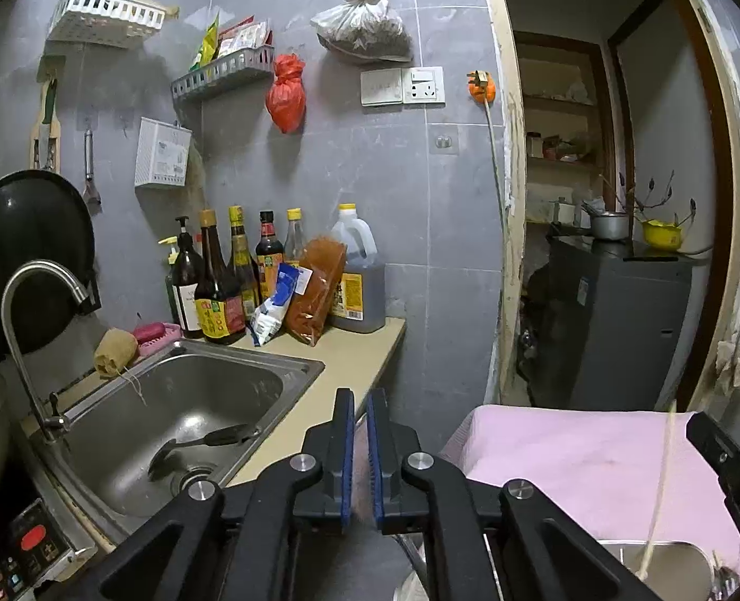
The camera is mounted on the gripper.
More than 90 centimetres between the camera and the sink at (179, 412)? no
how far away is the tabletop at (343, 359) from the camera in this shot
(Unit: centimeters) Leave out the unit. 54.9
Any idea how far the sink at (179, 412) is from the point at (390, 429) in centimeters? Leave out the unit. 63.1
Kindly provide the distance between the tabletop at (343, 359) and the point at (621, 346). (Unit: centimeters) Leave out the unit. 100.9
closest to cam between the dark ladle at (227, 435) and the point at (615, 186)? dark ladle at (227, 435)
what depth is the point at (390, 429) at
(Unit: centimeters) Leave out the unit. 9.2
